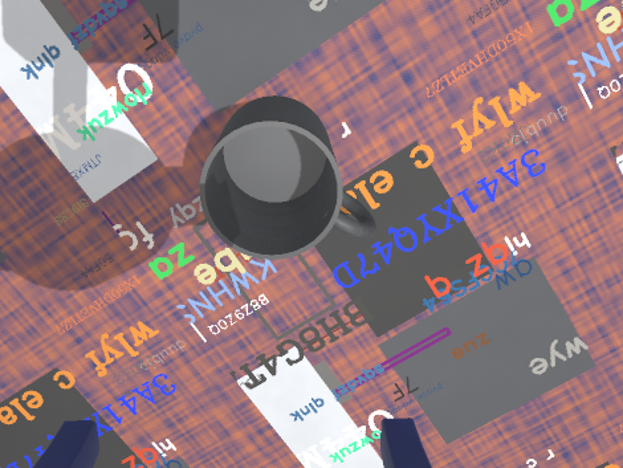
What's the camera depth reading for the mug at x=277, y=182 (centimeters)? Around 46.4 cm.
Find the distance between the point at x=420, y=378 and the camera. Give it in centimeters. Around 52.8 cm.
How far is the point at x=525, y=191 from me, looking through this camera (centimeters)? Around 47.7 cm.
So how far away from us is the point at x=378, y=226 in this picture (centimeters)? Around 48.2 cm.
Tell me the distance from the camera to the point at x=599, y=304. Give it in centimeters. Around 51.0 cm.
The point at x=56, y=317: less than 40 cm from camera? No.
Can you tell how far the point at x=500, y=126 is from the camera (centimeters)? Around 46.0 cm.
